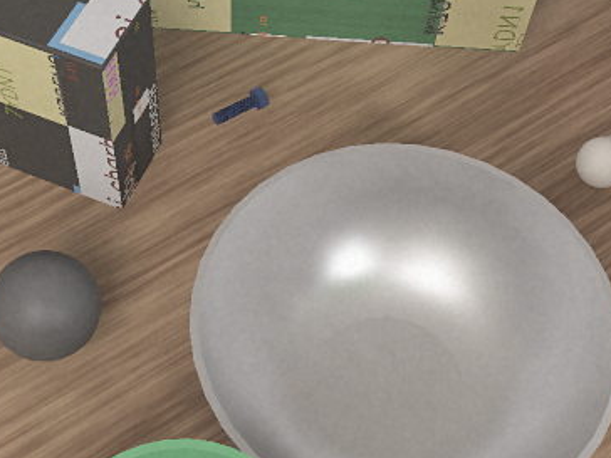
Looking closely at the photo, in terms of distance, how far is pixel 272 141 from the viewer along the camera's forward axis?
1.598 ft

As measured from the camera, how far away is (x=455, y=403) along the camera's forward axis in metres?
0.418

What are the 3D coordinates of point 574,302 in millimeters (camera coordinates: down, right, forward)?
(28, 101, 402)

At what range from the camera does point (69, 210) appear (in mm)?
460

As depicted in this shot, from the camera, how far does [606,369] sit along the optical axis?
0.375 metres

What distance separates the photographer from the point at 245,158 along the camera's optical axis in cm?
48.1

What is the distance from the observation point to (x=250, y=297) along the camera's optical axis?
41.4cm

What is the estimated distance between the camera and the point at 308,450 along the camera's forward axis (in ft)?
1.312

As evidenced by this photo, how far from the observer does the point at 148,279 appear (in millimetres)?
444

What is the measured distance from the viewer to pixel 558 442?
0.380 m
